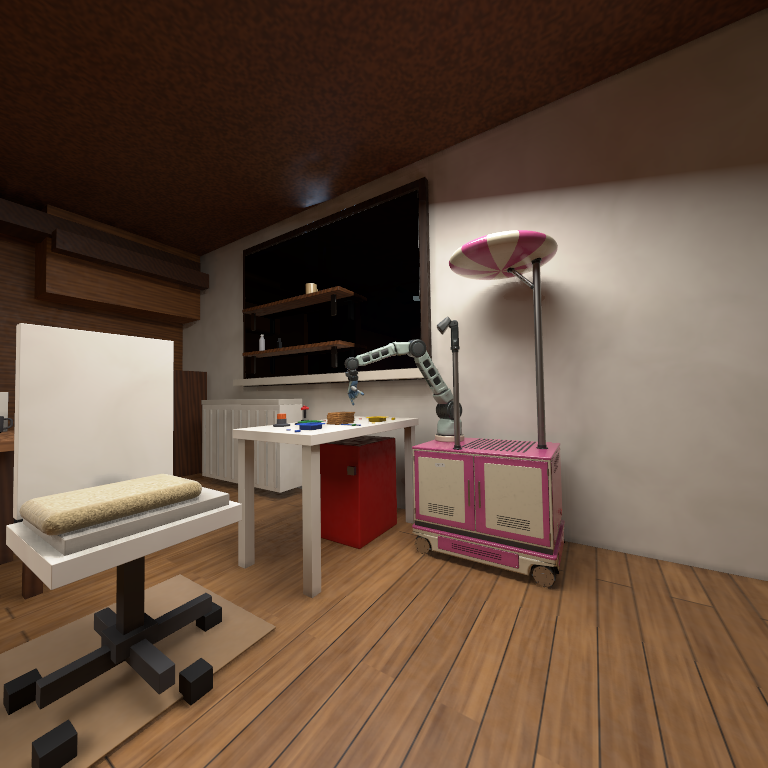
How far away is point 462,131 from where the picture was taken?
2348 mm

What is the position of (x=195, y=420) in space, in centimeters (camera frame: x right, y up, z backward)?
(-229.6, -44.5, -399.8)

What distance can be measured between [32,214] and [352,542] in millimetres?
4029

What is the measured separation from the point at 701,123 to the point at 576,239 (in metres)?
0.746

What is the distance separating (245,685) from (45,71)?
127.16 inches

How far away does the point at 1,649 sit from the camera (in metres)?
1.228

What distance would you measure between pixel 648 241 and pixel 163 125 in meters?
3.182

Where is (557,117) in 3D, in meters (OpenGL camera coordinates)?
(1.111, 1.707, -2.103)

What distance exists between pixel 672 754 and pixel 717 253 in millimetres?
2079

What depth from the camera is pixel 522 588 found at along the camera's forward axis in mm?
1556

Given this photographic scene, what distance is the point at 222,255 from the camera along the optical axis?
13.402 feet

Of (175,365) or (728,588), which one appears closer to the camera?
(728,588)

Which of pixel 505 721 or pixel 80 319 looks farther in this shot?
pixel 80 319

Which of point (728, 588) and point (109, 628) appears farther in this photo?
point (728, 588)

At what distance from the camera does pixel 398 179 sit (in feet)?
8.965

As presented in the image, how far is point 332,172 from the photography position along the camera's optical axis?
2758mm

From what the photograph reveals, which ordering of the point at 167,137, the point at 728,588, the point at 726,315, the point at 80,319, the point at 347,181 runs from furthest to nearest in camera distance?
the point at 80,319
the point at 347,181
the point at 167,137
the point at 726,315
the point at 728,588

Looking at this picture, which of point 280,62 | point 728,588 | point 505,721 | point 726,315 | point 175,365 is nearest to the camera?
point 505,721

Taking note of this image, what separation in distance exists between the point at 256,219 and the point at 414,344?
2597 millimetres

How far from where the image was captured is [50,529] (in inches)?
32.49

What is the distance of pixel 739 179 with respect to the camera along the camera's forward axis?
5.431 ft

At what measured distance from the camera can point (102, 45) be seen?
173.8 centimetres

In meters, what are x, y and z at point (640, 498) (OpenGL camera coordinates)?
(1.441, -0.643, -1.844)
